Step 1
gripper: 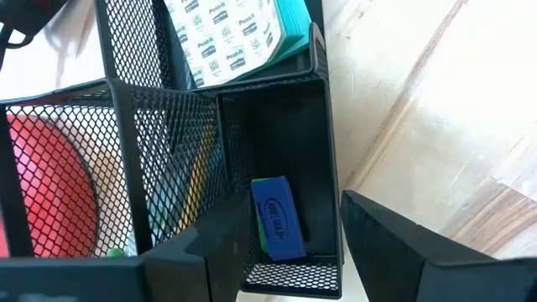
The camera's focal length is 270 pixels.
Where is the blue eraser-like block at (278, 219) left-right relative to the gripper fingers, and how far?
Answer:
0.6 cm left
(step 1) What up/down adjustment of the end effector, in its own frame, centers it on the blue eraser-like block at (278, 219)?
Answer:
3.3 cm down
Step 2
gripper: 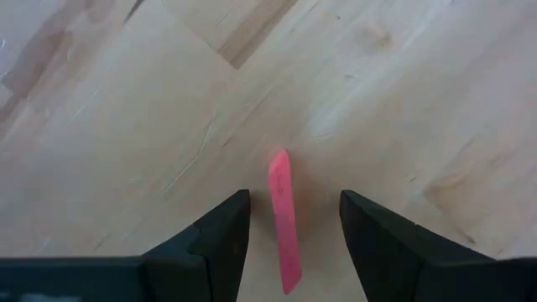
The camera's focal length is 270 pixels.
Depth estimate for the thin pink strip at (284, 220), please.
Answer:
roughly 9.6 cm
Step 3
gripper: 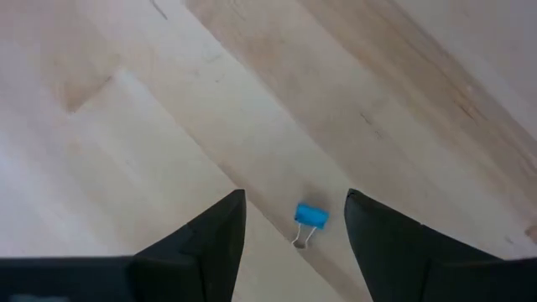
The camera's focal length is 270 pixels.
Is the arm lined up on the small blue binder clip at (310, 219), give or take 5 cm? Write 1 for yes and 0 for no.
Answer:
1
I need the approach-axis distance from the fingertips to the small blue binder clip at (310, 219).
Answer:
roughly 2.0 cm
